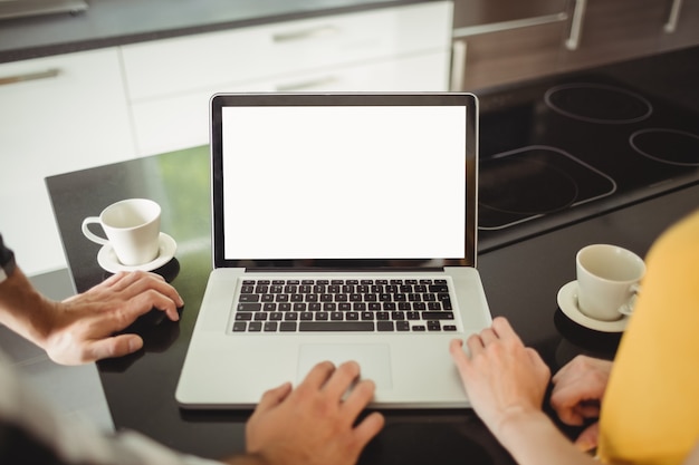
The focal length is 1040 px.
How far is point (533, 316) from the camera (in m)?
1.294
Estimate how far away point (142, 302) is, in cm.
128.2
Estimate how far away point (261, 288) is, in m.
1.314
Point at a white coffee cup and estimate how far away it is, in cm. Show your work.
Pixel: (128, 230)
Endpoints: (86, 218), (159, 239)
Span in the image = sqrt((159 - 86)**2 + (239 - 218)**2) = 76 px
Actual span ~ 10.0 cm
Depth = focal length * actual span / span in the image = 1040 * 10.0 / 76 = 136.8 cm
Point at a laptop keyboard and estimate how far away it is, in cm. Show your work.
Pixel: (344, 306)
Endpoints: (237, 306), (449, 306)
Span in the image = 449 - 237 = 212 px
Actual span ~ 26.2 cm
Depth = focal length * actual span / span in the image = 1040 * 26.2 / 212 = 128.5 cm
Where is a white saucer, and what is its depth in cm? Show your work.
Pixel: (156, 263)
Endpoints: (97, 262), (176, 249)
Span in the image = sqrt((176 - 97)**2 + (262 - 249)**2) = 80 px
Actual span ~ 10.8 cm
Depth = focal length * actual span / span in the image = 1040 * 10.8 / 80 = 140.4 cm
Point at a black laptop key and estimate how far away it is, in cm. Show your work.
Pixel: (336, 326)
Endpoints: (298, 326), (373, 326)
Span in the image = 373 - 298 = 75 px
Actual span ~ 9.1 cm
Depth = focal length * actual span / span in the image = 1040 * 9.1 / 75 = 126.2 cm
